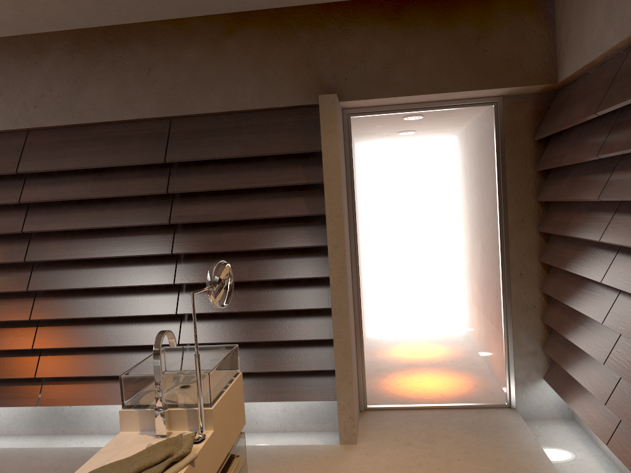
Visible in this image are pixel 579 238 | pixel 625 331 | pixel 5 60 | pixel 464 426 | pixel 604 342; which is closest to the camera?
pixel 625 331

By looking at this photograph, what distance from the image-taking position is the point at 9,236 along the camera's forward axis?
11.8ft

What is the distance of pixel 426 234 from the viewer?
3.55 m

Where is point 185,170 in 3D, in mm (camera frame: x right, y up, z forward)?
(-811, 414, 3418)

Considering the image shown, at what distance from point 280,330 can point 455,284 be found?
46.1 inches

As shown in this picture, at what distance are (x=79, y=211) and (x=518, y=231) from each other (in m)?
2.80

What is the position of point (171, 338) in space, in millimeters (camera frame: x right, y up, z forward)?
(-538, -381, 2042)

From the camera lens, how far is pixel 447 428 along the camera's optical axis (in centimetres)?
329

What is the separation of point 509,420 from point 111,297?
2612 mm

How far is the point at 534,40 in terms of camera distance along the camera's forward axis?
3141mm

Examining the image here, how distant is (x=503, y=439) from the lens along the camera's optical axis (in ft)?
10.2

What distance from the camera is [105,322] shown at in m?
3.54

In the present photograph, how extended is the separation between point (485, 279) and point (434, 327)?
0.45 metres

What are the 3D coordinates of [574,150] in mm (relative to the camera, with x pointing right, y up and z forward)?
(1329, 441, 2803)

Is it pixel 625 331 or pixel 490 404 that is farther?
pixel 490 404

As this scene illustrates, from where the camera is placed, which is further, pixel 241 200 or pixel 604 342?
pixel 241 200

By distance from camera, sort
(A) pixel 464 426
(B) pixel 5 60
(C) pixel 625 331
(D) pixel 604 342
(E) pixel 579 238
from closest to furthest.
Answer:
(C) pixel 625 331
(D) pixel 604 342
(E) pixel 579 238
(A) pixel 464 426
(B) pixel 5 60

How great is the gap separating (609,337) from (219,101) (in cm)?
250

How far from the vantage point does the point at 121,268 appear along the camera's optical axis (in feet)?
11.4

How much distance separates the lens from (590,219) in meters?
2.68

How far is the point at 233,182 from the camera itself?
10.9ft

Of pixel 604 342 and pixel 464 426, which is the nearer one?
pixel 604 342

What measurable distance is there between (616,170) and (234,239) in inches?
82.1
